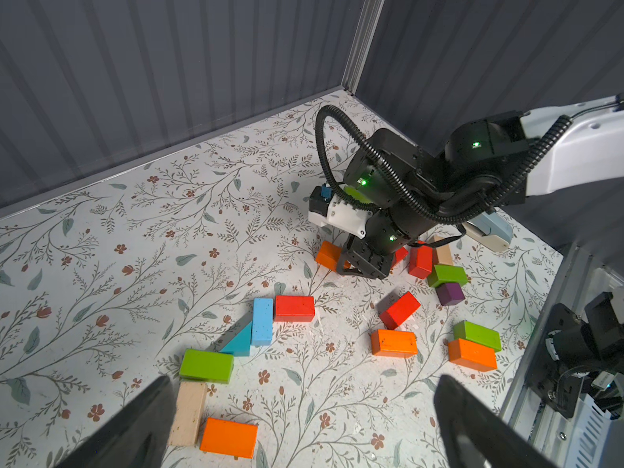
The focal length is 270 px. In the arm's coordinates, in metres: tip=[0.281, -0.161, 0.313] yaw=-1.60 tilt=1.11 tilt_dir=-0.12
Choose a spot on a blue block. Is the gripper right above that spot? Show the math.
Blue block: pixel (262, 304)
Where the gripper would land: (263, 429)
Offset right in the image ≈ -0.014 m
Offset up in the image ≈ 0.141 m
Image right, in the arm's axes = (cos(yaw), sin(yaw)) = (cos(-1.60), sin(-1.60)) = (-0.029, -1.000)
Image up, in the arm's axes = (-sin(yaw), cos(yaw)) = (1.000, -0.029)
Move = offset right * image right + offset up * image up = -0.014 * (-0.029, -1.000) + 0.141 * (1.000, -0.029) = (0.141, 0.010) m
Goal = tip + move = (0.281, -0.161) + (0.141, 0.010) = (0.422, -0.151) m
Length of the move = sqrt(0.141^2 + 0.010^2) = 0.141 m
Lined up (within 0.02 m)? 0.141 >= 0.02, so no
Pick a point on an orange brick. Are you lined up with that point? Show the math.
Orange brick: pixel (468, 353)
Where the gripper would land: (263, 429)
Offset right in the image ≈ 0.301 m
Offset up in the image ≈ 0.090 m
Image right, in the arm's axes = (cos(yaw), sin(yaw)) = (cos(-1.60), sin(-1.60)) = (-0.029, -1.000)
Image up, in the arm's axes = (-sin(yaw), cos(yaw)) = (1.000, -0.029)
Move = offset right * image right + offset up * image up = 0.301 * (-0.029, -1.000) + 0.090 * (1.000, -0.029) = (0.081, -0.304) m
Goal = tip + move = (0.281, -0.161) + (0.081, -0.304) = (0.362, -0.465) m
Length of the move = sqrt(0.081^2 + (-0.304)^2) = 0.315 m
Lined up (within 0.02 m)? 0.315 >= 0.02, so no
